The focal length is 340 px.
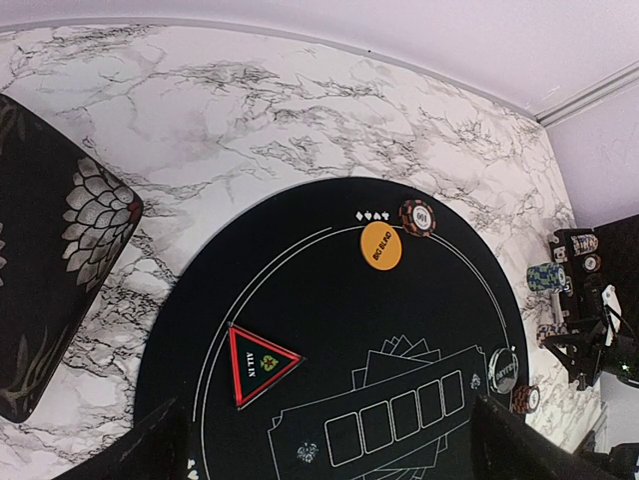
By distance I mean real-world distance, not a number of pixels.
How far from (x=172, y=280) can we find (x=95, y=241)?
0.066 metres

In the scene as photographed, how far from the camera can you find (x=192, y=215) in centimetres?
25.5

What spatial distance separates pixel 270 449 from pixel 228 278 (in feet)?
0.468

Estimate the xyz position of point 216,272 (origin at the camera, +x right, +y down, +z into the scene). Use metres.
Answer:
(-0.085, 0.020, 0.252)

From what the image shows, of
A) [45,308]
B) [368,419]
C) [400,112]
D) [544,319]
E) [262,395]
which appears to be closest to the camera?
[45,308]

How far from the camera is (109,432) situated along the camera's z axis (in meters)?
0.186

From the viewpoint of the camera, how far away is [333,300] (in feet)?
0.960

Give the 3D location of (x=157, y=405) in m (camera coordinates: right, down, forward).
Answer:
(-0.123, 0.116, 0.207)

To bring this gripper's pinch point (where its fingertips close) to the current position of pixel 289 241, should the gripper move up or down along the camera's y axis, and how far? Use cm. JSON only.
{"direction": "up", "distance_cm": 5.8}

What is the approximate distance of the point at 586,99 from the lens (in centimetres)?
57.3

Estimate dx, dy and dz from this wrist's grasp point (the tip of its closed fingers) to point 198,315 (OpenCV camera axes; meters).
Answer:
(-0.097, -0.001, 0.145)

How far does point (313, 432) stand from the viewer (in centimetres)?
25.4

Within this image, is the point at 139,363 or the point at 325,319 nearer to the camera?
the point at 139,363

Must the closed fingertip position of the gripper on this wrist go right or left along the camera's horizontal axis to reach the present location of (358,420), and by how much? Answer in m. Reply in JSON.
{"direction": "right", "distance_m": 0.029}

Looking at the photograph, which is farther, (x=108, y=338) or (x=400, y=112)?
(x=400, y=112)

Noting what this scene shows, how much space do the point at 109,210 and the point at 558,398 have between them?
2.206 feet

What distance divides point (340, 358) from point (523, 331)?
30.6 centimetres

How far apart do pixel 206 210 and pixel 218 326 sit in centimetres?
9.3

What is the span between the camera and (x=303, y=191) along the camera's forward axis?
0.305 m

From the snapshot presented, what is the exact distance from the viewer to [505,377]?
0.370 metres

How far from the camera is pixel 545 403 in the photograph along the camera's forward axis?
1.391 feet

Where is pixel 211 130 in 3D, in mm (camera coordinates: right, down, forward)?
(-103, -104, 279)

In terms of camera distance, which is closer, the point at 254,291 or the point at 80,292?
the point at 80,292

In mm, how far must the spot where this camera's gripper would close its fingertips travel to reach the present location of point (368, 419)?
219

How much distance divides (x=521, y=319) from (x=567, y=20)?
476mm

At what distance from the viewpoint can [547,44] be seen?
1.371ft

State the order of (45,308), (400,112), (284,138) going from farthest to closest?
(400,112), (284,138), (45,308)
